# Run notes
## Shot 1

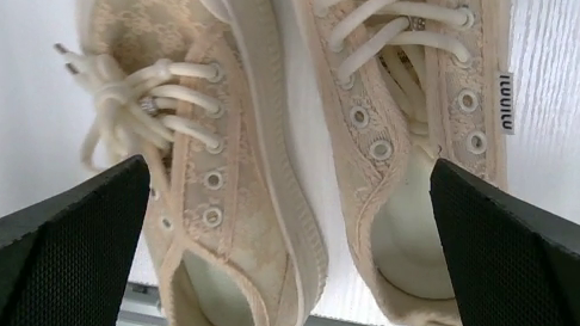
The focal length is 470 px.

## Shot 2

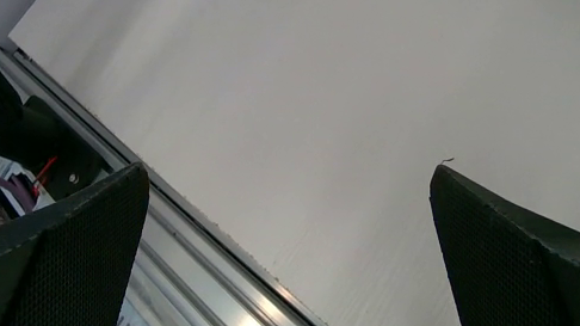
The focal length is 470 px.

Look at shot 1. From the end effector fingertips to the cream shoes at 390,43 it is 6.6 centimeters.
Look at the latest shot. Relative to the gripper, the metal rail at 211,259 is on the left.
